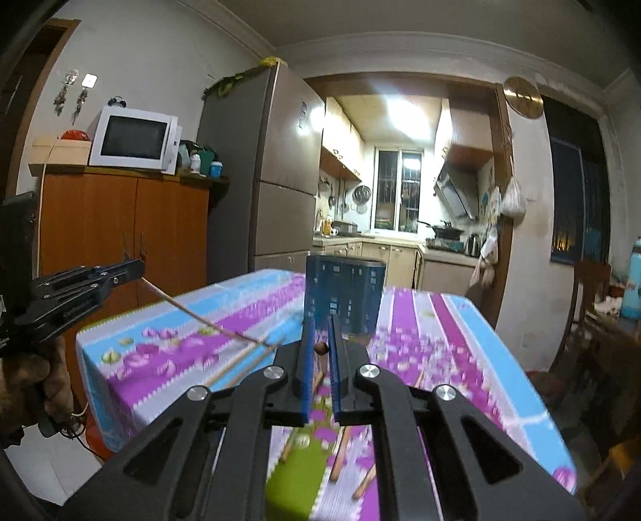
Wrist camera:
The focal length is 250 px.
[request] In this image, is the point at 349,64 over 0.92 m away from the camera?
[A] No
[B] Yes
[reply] B
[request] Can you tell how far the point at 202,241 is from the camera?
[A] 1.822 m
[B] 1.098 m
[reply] B
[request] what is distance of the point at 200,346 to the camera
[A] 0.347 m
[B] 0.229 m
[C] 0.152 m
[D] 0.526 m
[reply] A
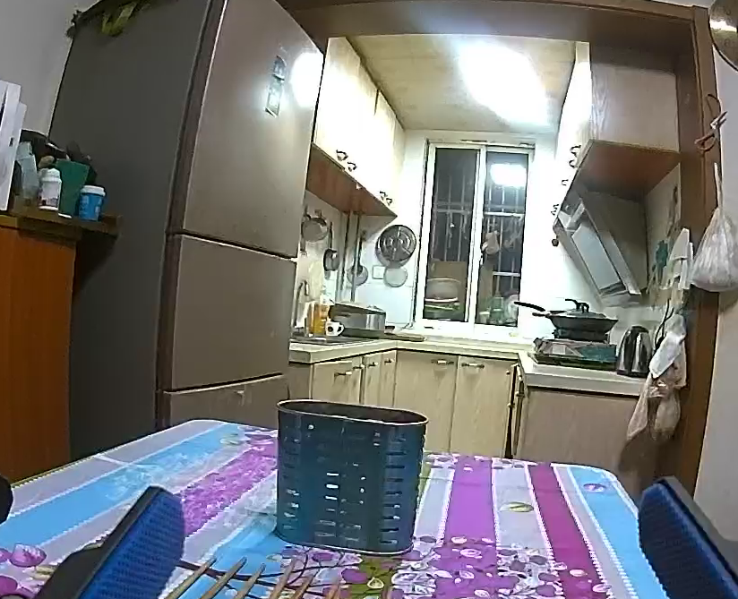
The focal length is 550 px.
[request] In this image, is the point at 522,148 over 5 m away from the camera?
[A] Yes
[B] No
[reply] B
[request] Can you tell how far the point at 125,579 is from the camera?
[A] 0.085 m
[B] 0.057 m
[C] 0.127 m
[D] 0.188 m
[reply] A
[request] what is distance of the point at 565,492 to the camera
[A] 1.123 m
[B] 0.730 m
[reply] B
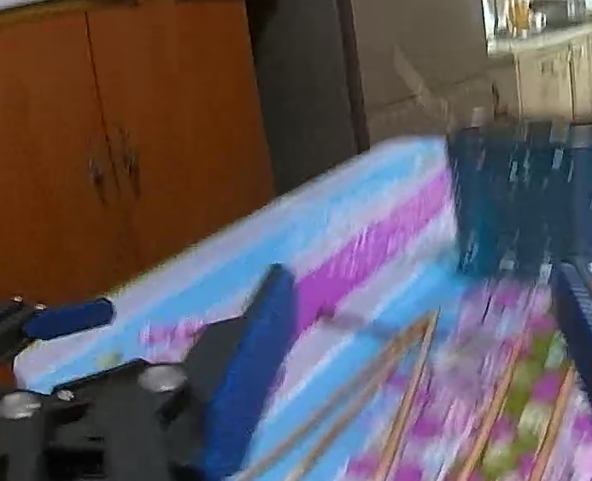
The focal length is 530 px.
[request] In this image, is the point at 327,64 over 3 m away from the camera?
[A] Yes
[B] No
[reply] B
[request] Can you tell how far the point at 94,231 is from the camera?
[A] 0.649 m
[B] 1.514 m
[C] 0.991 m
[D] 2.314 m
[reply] C
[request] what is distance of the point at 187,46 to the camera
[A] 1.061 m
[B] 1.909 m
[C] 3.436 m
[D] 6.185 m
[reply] A
